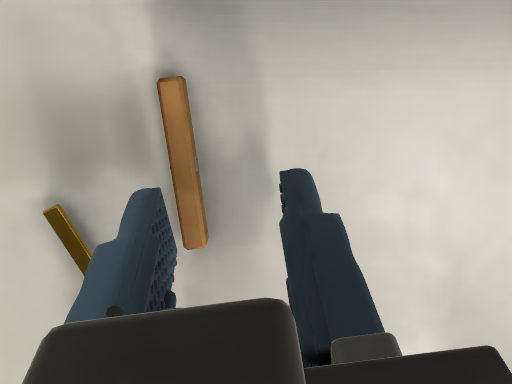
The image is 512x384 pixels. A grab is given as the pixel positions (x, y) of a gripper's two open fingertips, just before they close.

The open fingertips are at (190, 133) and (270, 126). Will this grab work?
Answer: No

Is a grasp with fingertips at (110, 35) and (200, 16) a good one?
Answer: No

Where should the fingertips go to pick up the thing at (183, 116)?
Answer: [[147, 167], [225, 159]]

